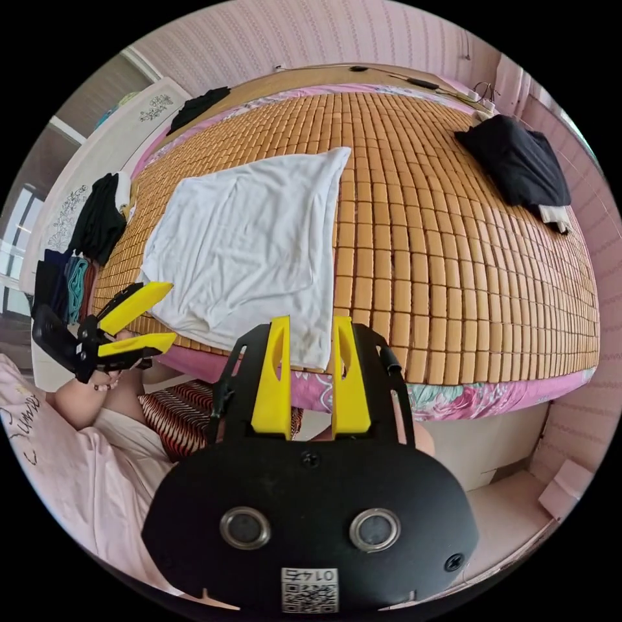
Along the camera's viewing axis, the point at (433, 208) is 200 mm out.
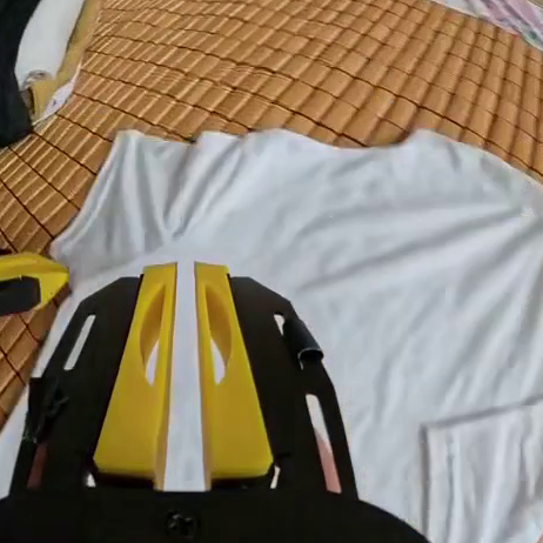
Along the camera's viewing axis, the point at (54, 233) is 270 mm out.
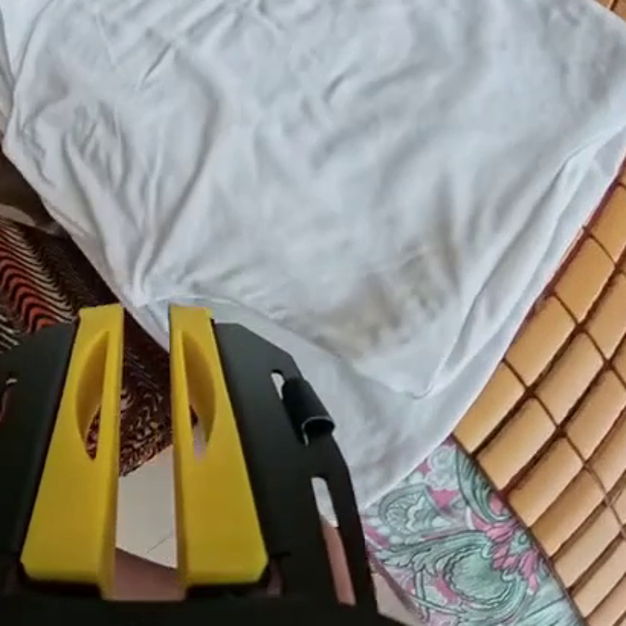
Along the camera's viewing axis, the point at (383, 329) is 195 mm out.
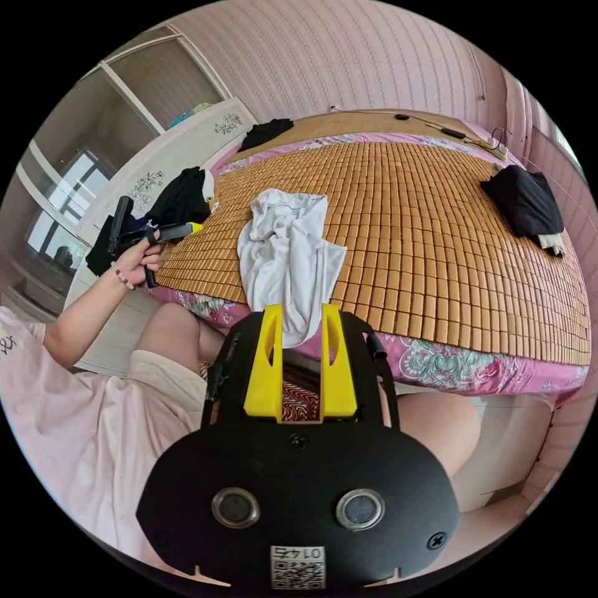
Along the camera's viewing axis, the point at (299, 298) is 333 mm out.
